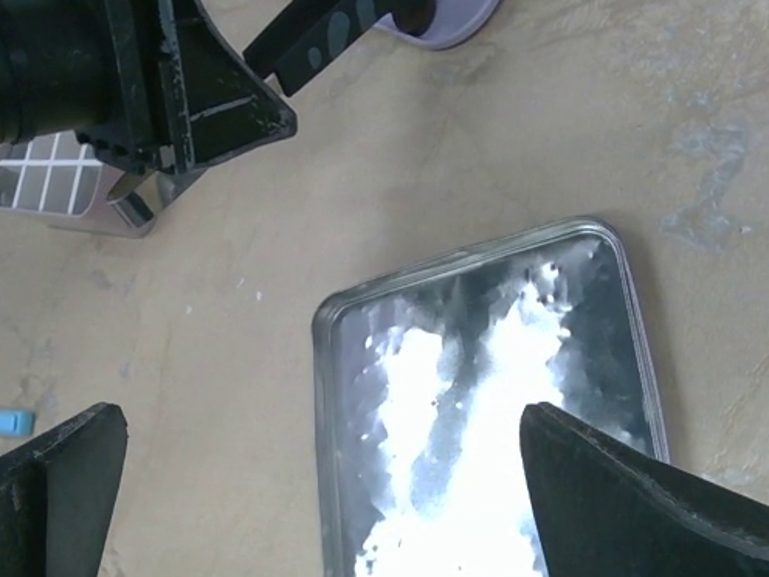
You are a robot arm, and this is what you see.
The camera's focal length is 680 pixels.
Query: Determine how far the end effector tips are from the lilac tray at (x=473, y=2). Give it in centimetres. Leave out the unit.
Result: 33.2
